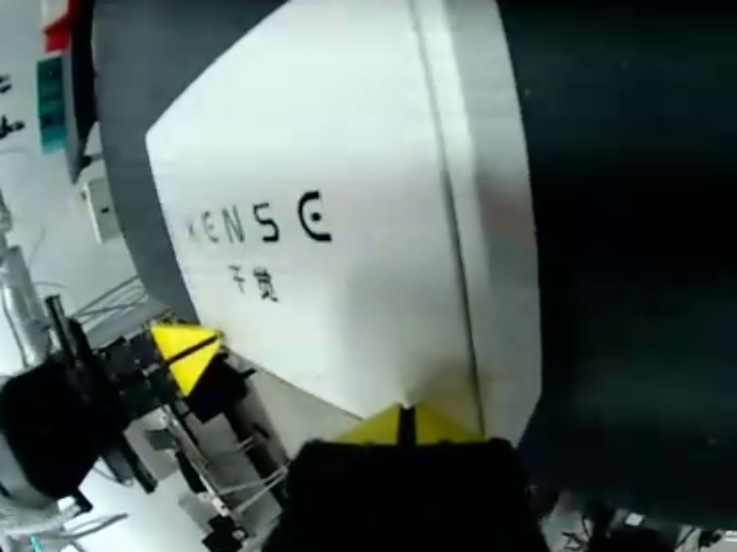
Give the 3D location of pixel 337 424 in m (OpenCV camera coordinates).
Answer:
(-0.187, 0.842, 1.999)

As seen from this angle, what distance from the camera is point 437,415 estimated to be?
0.099m

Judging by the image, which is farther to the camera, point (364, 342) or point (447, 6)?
point (364, 342)

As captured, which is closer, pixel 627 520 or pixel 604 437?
pixel 604 437

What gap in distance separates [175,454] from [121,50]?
338.9cm

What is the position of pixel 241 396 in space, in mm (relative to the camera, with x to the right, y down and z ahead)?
(-1047, 977, 2811)

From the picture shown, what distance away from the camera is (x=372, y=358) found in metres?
0.112

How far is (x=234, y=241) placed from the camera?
148mm

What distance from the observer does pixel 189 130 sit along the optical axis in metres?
0.145

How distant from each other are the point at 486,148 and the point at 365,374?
0.258 feet

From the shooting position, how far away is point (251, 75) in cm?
10.0

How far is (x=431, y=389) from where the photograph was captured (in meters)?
0.100

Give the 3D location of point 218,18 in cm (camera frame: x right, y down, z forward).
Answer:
(-9.3, -14.9, 16.9)

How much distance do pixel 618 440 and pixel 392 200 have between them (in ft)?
0.395

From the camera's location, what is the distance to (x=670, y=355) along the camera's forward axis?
85 mm

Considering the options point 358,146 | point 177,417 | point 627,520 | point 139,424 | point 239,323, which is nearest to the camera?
point 358,146

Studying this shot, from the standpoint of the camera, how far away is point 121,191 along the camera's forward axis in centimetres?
46.5

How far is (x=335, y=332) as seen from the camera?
120mm

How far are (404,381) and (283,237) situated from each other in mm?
59

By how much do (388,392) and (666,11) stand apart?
0.451 feet

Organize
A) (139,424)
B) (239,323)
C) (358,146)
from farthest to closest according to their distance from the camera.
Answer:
(139,424), (239,323), (358,146)

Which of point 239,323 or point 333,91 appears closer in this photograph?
point 333,91

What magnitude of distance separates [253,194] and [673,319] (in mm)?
141
